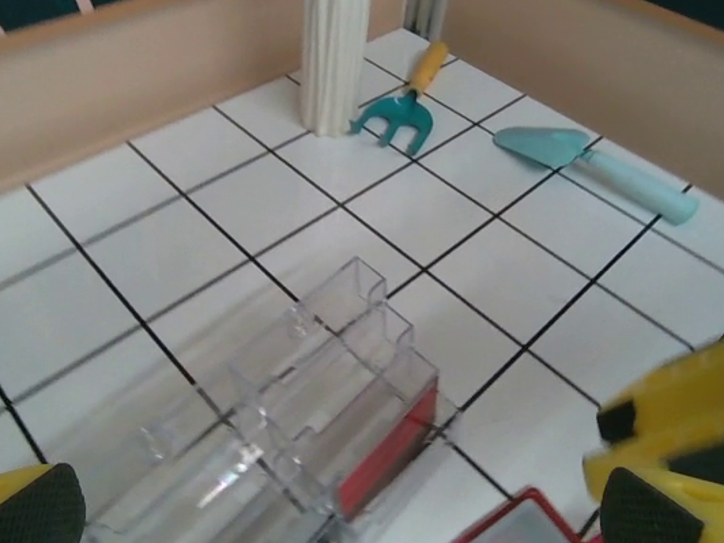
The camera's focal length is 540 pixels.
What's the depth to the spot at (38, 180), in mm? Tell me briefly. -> Maybe 470 millimetres.
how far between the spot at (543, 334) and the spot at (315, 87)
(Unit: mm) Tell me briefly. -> About 302 millimetres.
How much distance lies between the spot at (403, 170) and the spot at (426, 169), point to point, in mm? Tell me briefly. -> I get 24 millimetres.
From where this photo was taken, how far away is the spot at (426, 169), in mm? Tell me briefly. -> Approximately 533 millimetres.
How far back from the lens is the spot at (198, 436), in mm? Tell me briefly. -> It's about 333 millimetres away.
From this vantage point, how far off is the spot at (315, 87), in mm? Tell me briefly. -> Depth: 511 millimetres.
